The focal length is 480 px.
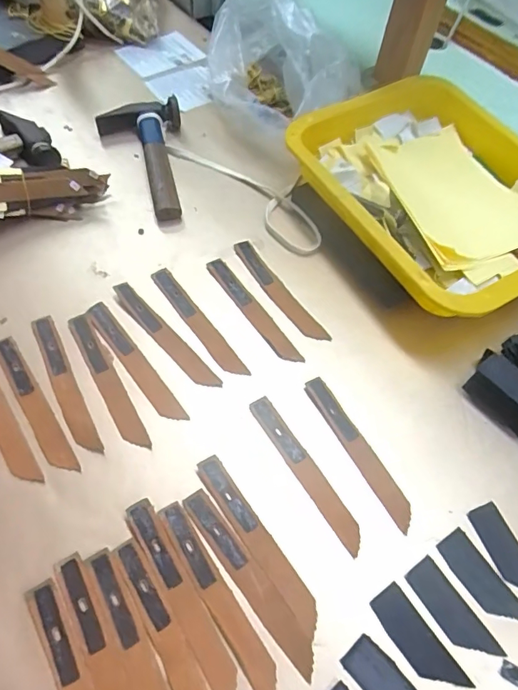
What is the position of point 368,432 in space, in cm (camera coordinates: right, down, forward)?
(8.2, 6.6, 36.2)

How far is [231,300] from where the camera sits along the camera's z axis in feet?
1.361

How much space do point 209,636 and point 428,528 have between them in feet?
0.516

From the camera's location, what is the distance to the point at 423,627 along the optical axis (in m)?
0.296

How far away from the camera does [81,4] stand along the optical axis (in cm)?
56.5

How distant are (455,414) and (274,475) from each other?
0.153 m

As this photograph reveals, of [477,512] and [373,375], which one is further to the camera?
[373,375]

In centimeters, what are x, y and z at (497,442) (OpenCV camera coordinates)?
(18.0, 7.4, 36.6)

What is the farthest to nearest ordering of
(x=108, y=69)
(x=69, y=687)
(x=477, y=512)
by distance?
1. (x=108, y=69)
2. (x=477, y=512)
3. (x=69, y=687)

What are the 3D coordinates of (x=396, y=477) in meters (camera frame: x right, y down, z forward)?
(0.098, 0.095, 0.343)

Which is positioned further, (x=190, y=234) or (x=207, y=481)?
(x=190, y=234)

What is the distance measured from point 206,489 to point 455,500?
174 millimetres

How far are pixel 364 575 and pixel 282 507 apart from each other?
66 millimetres

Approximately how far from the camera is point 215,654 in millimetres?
279

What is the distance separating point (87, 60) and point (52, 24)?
0.169ft

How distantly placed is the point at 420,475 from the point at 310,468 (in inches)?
3.14

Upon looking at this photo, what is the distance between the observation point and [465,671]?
0.284m

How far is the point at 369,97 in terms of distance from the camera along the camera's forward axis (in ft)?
1.563

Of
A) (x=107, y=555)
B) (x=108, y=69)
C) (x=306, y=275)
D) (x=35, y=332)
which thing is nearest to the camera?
(x=107, y=555)

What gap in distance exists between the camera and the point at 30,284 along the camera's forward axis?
1.358 feet

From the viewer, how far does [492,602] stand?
307mm

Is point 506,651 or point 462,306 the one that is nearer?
point 506,651

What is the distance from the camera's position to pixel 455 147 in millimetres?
472
